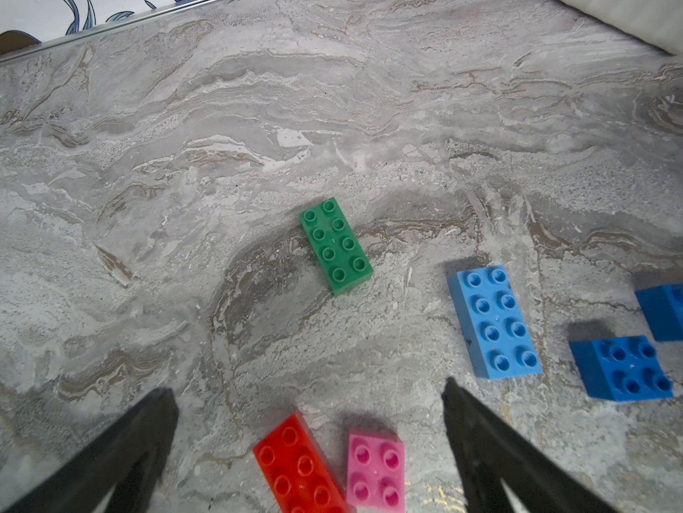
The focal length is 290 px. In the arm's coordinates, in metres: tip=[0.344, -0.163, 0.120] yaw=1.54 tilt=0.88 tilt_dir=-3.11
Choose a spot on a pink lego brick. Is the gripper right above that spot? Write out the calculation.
Pink lego brick: pixel (376, 451)
Where the gripper would land: (322, 389)
Error right in the image ≈ 0.031 m
Error up in the image ≈ -0.029 m
Image right, in the arm's axes = (cos(yaw), sin(yaw)) = (cos(1.54), sin(1.54)) = (0.031, 1.000)
Image up, in the arm's axes = (-sin(yaw), cos(yaw)) = (-1.000, 0.031)
Move = error right × image right + error up × image up = 0.031 × (0.031, 1.000) + (-0.029) × (-1.000, 0.031) = (0.030, 0.030) m
Target = tip + move = (0.344, -0.163) + (0.030, 0.030) = (0.374, -0.133) m
Distance to move = √(0.030² + 0.030²) = 0.042 m
Lined up (within 0.02 m)? 0.042 ≥ 0.02, so no
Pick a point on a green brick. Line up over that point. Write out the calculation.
Green brick: pixel (342, 259)
Where the gripper would land: (322, 389)
Error right in the image ≈ 0.017 m
Error up in the image ≈ 0.081 m
Image right, in the arm's axes = (cos(yaw), sin(yaw)) = (cos(1.54), sin(1.54)) = (0.031, 1.000)
Image up, in the arm's axes = (-sin(yaw), cos(yaw)) = (-1.000, 0.031)
Move = error right × image right + error up × image up = 0.017 × (0.031, 1.000) + 0.081 × (-1.000, 0.031) = (-0.080, 0.020) m
Target = tip + move = (0.344, -0.163) + (-0.080, 0.020) = (0.264, -0.143) m
Distance to move = √((-0.080)² + 0.020²) = 0.082 m
Lined up already (within 0.02 m)? 0.082 ≥ 0.02, so no
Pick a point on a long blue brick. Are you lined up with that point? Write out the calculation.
Long blue brick: pixel (493, 325)
Where the gripper would land: (322, 389)
Error right in the image ≈ 0.109 m
Error up in the image ≈ 0.035 m
Image right, in the arm's axes = (cos(yaw), sin(yaw)) = (cos(1.54), sin(1.54)) = (0.031, 1.000)
Image up, in the arm's axes = (-sin(yaw), cos(yaw)) = (-1.000, 0.031)
Move = error right × image right + error up × image up = 0.109 × (0.031, 1.000) + 0.035 × (-1.000, 0.031) = (-0.032, 0.110) m
Target = tip + move = (0.344, -0.163) + (-0.032, 0.110) = (0.312, -0.053) m
Distance to move = √((-0.032)² + 0.110²) = 0.115 m
Lined up (within 0.02 m)? 0.115 ≥ 0.02, so no
